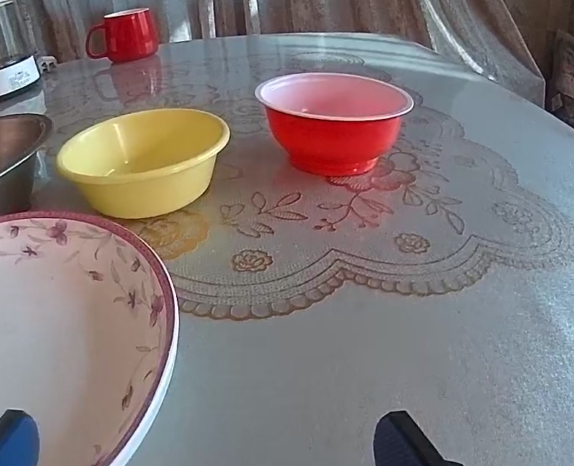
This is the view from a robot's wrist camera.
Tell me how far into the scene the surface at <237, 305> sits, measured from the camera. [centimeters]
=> about 21.0 cm
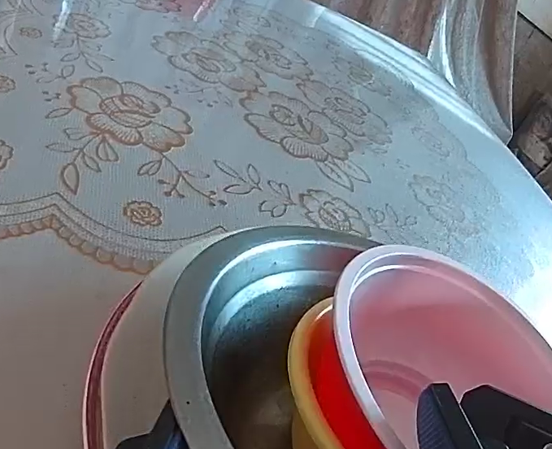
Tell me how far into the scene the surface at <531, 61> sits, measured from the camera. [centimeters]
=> about 247.8 cm
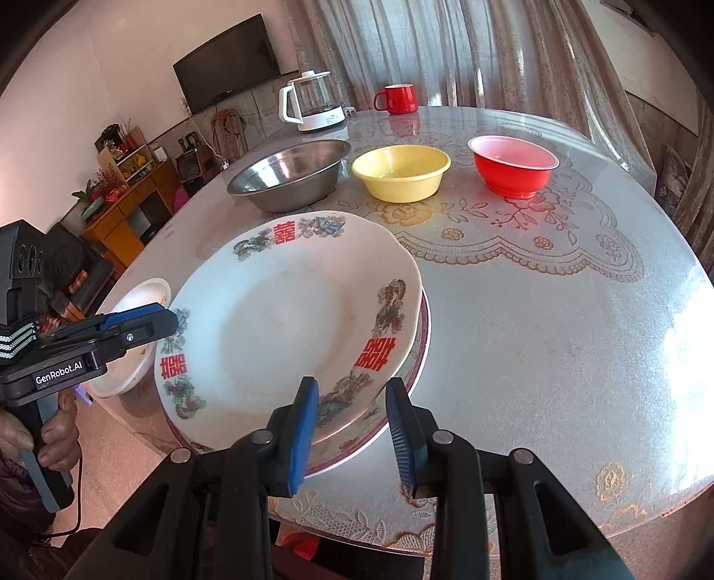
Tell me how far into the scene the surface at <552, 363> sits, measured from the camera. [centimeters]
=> about 14.4 cm
